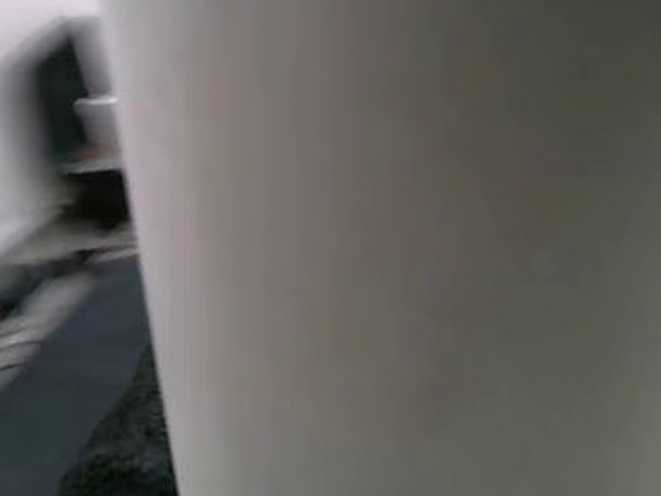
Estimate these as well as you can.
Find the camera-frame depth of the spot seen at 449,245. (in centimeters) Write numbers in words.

Five centimetres

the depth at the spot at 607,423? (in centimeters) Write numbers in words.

Five centimetres

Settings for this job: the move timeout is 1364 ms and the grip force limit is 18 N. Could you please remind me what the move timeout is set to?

The move timeout is set to 1364 ms.

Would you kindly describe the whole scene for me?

A smooth, pale grey surface very close to the camera fills most of the view, shading darker towards the right. Along the left edge there is a narrow, blurry strip of background with some dark and light shapes, a flat dark blue-grey area and a dark, rough-textured patch near the bottom.

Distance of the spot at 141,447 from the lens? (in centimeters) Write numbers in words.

Seven centimetres

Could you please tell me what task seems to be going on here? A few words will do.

Unclear; the view is mostly blocked.

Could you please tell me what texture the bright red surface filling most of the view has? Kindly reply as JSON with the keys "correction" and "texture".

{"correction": "The surface filling most of the view is pale grey, not bright red.", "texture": "smooth"}

